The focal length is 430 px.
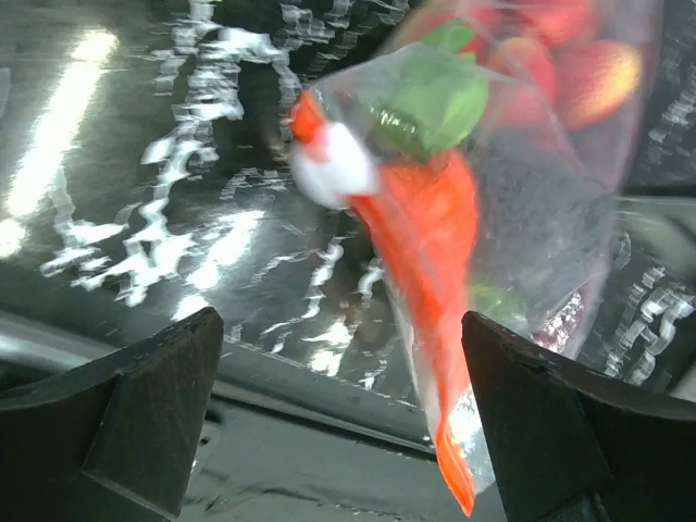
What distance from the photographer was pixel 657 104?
1.032 ft

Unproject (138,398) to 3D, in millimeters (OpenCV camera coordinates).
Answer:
(-45, 28, 89)

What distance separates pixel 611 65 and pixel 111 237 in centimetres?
33.5

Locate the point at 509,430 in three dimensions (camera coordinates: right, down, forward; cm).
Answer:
(4.0, 4.2, 10.7)

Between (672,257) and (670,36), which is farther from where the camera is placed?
(670,36)

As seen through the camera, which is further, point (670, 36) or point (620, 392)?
point (670, 36)

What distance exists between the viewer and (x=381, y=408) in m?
0.33

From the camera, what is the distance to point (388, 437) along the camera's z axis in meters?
0.35

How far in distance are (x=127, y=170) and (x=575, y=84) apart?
0.928 feet

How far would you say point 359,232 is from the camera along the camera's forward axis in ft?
0.88

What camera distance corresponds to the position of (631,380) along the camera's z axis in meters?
0.44

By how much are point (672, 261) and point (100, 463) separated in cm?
30.3

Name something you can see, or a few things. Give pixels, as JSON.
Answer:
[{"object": "orange carrot", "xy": [430, 228]}]

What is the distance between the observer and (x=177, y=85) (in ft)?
0.67

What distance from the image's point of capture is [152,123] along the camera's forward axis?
0.679 ft

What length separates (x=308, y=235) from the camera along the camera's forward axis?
10.12 inches

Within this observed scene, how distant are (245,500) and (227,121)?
266 millimetres
